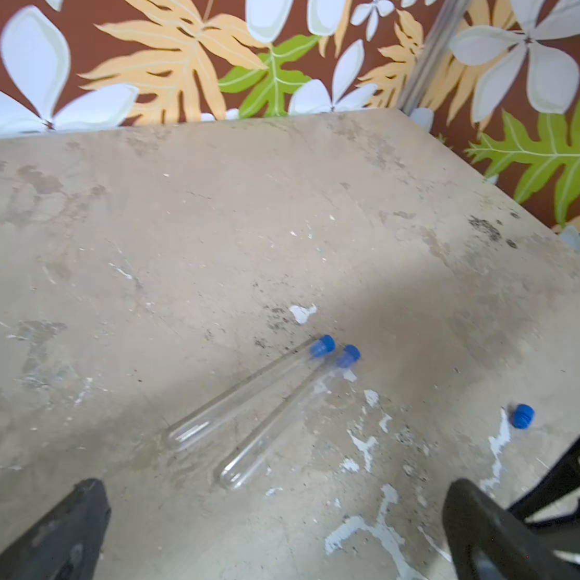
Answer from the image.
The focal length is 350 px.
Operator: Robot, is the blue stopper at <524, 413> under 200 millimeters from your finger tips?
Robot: no
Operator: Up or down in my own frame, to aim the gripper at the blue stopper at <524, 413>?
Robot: down
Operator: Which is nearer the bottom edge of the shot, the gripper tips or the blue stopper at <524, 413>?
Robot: the gripper tips
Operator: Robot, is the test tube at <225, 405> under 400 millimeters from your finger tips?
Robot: yes
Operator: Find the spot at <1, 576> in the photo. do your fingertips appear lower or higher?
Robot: higher
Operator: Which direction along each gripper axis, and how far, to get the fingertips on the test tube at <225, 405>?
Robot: left by 40 millimeters, down by 102 millimeters and forward by 148 millimeters
